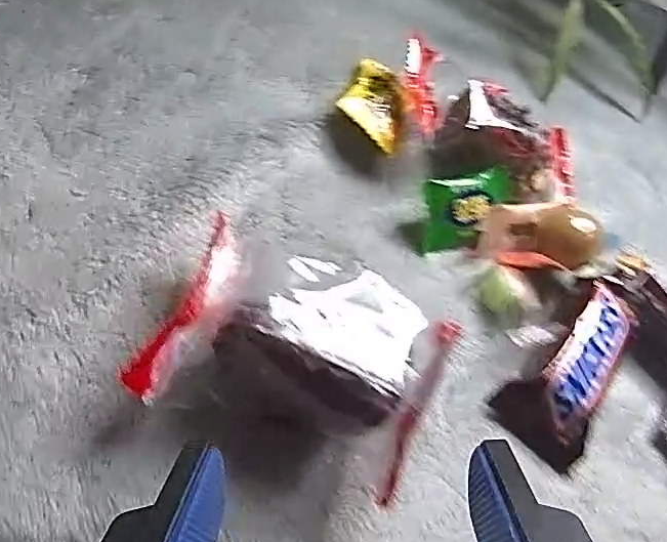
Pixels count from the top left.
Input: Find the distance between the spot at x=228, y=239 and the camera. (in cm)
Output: I'd estimate 18.3 cm.
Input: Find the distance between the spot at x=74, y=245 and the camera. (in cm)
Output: I'd estimate 16.5 cm.
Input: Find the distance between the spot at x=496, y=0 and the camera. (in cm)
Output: I'd estimate 33.4 cm.
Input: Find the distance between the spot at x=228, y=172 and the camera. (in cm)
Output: I'd estimate 19.8 cm.
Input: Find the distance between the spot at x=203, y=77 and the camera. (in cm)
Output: I'd estimate 21.3 cm.
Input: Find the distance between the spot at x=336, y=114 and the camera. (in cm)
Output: I'd estimate 23.1 cm.
